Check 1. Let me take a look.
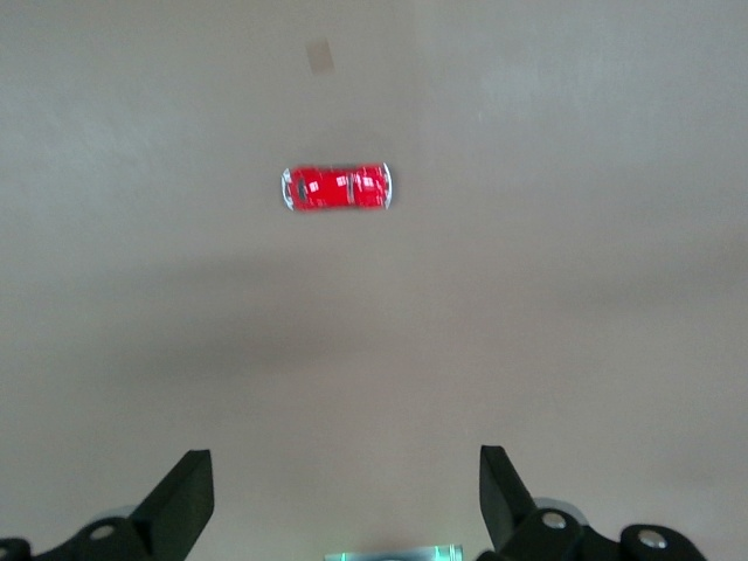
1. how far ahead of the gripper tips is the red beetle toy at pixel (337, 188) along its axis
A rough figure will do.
About 338 millimeters
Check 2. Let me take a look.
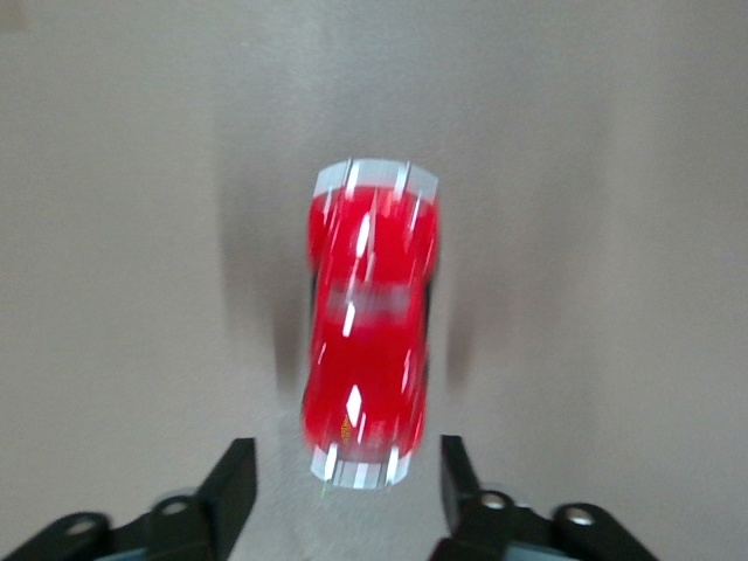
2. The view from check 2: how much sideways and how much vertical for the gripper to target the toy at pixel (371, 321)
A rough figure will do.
Right: 8 millimeters; up: 54 millimeters
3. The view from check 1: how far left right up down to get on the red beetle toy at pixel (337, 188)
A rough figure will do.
Left: 34 millimeters; up: 138 millimeters
